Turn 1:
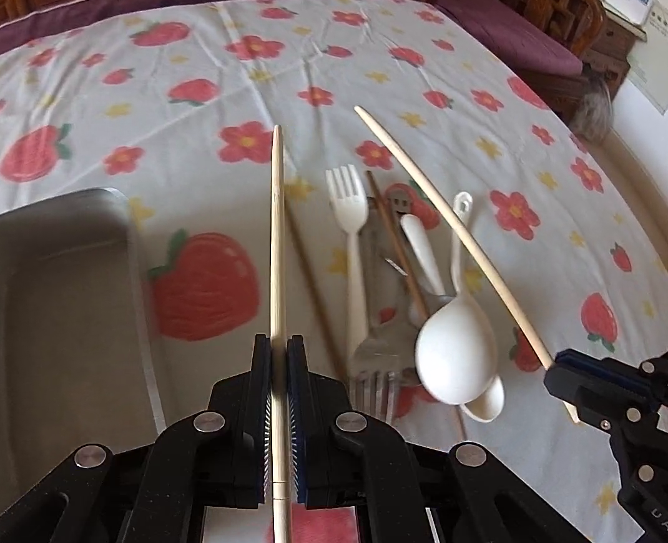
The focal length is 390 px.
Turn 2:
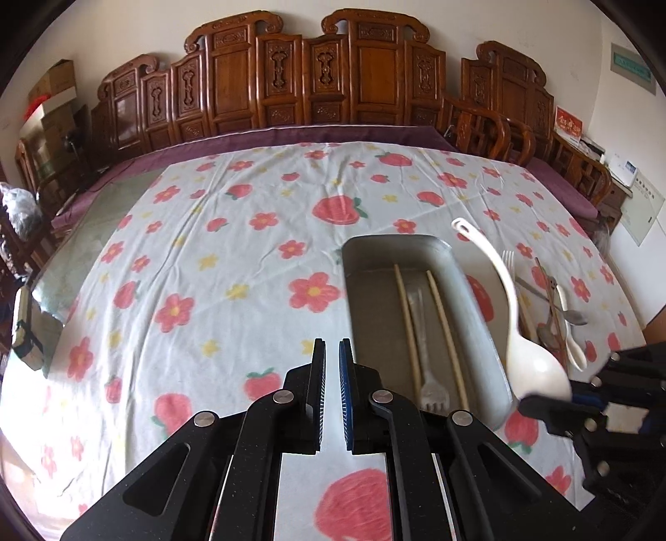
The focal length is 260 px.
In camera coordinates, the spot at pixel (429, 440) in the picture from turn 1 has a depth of 210 mm.
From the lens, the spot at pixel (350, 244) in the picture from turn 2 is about 261 mm away.
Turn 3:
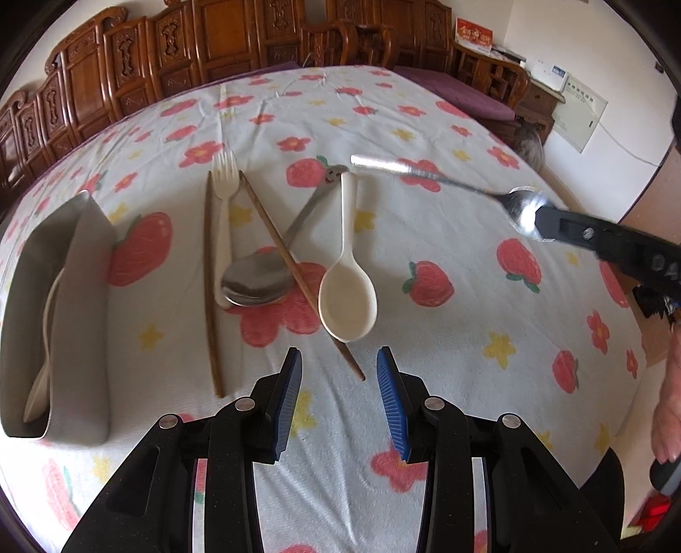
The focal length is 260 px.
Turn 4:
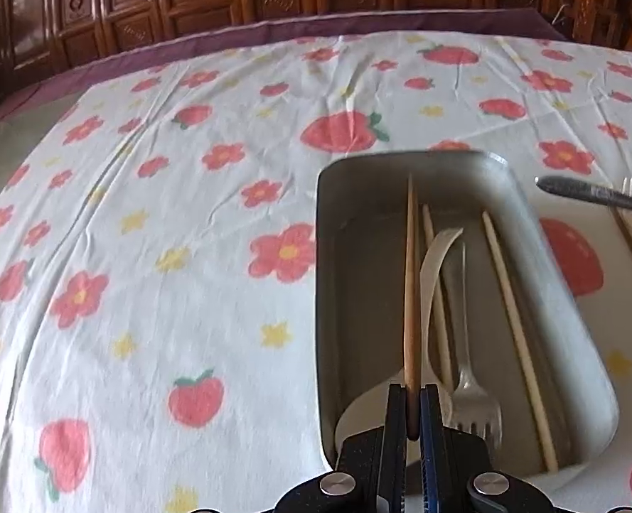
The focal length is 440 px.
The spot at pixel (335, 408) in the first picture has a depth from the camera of 89 mm.
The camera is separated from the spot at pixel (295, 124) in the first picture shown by 327 mm.
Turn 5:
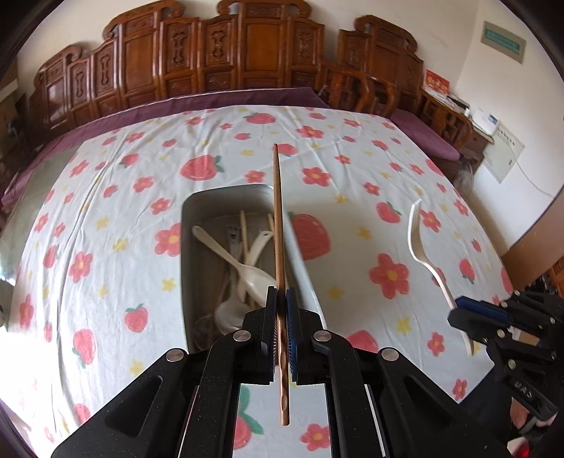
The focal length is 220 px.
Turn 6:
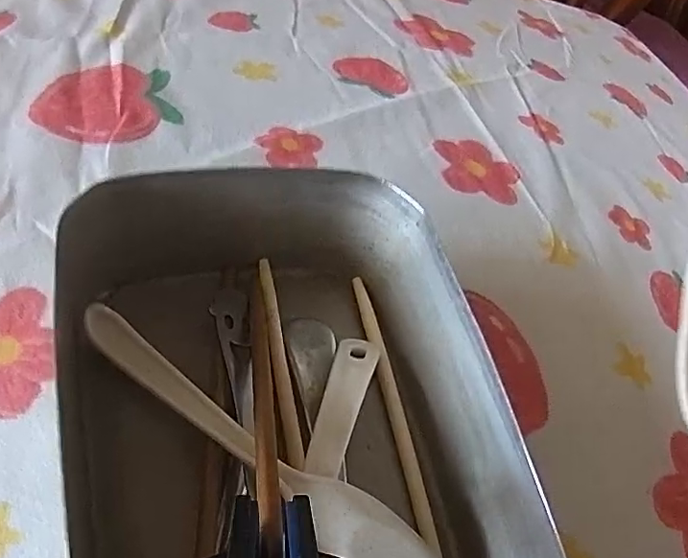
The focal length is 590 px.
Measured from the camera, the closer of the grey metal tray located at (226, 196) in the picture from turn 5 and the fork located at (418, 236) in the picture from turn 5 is the fork.
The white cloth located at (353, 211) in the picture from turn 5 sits 336 mm from the camera.
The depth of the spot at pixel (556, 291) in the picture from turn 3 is 173 mm.
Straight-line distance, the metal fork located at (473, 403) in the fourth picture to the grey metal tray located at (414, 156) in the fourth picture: 161 mm.
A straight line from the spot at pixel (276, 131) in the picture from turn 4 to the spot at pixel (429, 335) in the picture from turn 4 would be 275 mm long.
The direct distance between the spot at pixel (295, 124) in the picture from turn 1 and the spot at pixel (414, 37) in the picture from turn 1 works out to 301 mm.
